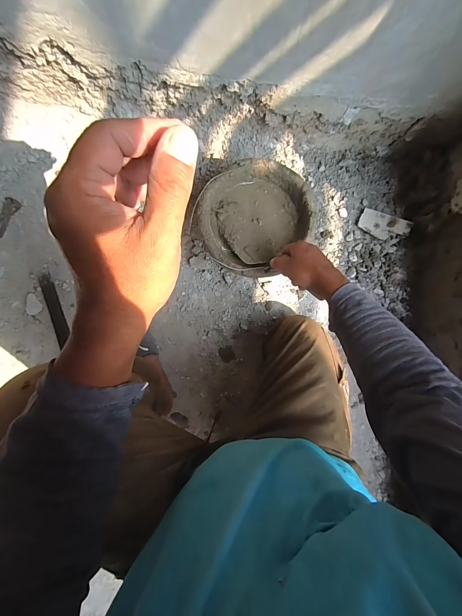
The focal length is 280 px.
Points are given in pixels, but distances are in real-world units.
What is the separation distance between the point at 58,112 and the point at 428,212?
969 millimetres

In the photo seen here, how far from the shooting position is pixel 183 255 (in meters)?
0.724

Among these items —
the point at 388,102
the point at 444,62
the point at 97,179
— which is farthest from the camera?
the point at 388,102

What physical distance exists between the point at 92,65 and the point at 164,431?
0.666 metres

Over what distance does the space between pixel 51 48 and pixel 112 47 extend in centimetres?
11.5

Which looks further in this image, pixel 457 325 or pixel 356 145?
pixel 356 145

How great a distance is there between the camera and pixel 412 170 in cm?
73.6

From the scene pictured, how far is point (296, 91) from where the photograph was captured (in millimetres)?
549

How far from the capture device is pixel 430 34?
430mm

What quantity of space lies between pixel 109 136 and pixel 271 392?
1.575ft

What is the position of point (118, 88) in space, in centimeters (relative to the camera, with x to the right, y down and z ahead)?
(-23.9, -46.5, 58.4)

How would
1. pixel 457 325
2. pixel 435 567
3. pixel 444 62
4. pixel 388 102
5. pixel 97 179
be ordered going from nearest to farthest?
pixel 97 179 → pixel 435 567 → pixel 444 62 → pixel 388 102 → pixel 457 325

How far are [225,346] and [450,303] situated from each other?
0.554 meters

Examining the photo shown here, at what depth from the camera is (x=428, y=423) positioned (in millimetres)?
279

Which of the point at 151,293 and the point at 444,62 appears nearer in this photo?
the point at 151,293

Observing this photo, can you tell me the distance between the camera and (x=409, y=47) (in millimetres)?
454

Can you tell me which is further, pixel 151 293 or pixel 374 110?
pixel 374 110

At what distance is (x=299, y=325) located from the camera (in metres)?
0.640

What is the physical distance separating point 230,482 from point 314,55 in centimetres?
65.9

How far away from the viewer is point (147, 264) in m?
0.151

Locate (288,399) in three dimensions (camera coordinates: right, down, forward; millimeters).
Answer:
(108, 171, 512)

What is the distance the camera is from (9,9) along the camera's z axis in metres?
0.423

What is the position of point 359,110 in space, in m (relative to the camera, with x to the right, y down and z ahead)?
(0.279, -0.430, 0.600)
